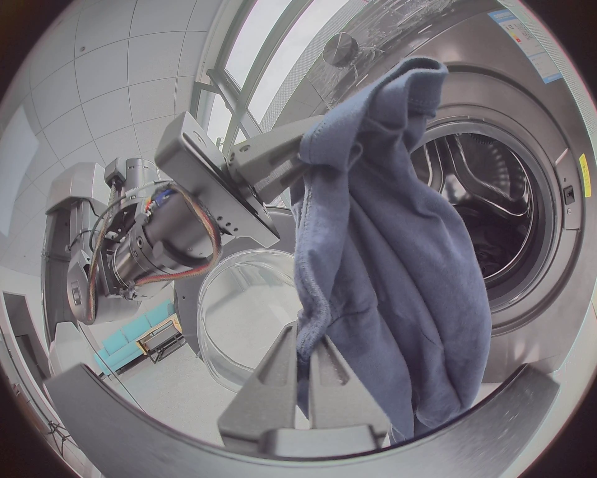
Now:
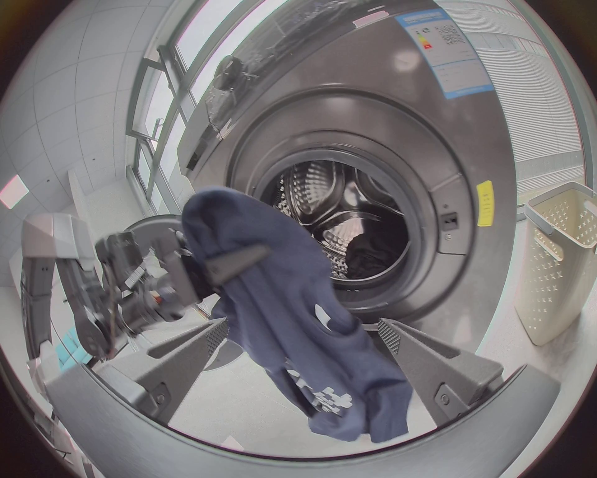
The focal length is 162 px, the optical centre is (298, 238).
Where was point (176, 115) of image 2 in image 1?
[236, 131]
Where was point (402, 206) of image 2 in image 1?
[538, 178]
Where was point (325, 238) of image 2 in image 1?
hidden
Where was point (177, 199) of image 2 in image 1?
hidden
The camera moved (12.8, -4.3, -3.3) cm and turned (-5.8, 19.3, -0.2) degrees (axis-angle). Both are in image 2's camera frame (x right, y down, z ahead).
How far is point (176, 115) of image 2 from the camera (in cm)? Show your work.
Same point in image 1: (236, 131)
Lens distortion: too large to triangulate
Depth by eye ≈ 122.1 cm
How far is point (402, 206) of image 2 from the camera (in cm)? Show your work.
Same point in image 1: (538, 178)
Lens distortion: too large to triangulate
Depth by eye ≈ 17.6 cm
